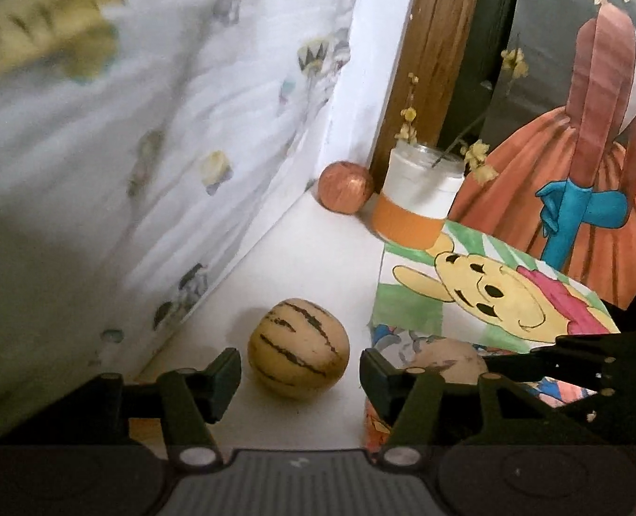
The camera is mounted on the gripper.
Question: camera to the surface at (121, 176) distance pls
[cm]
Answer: It's 7 centimetres away.

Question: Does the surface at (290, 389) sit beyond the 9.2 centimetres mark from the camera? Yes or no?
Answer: Yes.

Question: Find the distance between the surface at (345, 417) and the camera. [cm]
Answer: Maybe 18 centimetres.

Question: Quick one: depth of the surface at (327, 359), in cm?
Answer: Depth: 16 centimetres.

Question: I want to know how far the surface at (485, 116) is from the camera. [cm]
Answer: 56 centimetres, roughly.

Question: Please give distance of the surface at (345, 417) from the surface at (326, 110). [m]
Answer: Roughly 0.35 metres.

